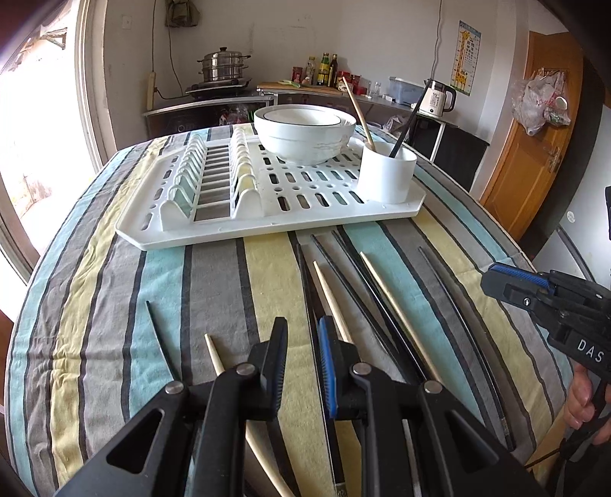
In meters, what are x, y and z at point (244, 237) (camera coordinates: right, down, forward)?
(-0.056, -0.025, 0.225)

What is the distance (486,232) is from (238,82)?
123.9 cm

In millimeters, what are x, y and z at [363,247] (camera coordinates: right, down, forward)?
(61, -15, 227)

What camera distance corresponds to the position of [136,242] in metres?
0.184

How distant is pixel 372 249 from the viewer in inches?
8.96

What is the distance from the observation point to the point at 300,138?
27.1cm

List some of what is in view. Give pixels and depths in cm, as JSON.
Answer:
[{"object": "kettle", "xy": [437, 96], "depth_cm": 91.8}, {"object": "steamer pot", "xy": [223, 69], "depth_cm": 90.4}, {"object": "white cup", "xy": [386, 180], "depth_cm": 24.8}, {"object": "white drying rack", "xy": [214, 233], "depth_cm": 20.3}]

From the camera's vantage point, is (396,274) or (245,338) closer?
(245,338)

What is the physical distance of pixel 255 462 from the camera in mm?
98

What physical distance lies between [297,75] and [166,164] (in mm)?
1356

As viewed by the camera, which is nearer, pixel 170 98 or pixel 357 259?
pixel 357 259

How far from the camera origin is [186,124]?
108.5 cm

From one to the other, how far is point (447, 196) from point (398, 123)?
53.00 inches

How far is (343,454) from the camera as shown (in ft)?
0.346

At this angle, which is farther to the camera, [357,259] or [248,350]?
[357,259]

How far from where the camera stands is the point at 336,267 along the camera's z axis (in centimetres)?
20.5

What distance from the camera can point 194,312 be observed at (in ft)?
0.540

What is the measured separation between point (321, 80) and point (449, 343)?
161.7 centimetres
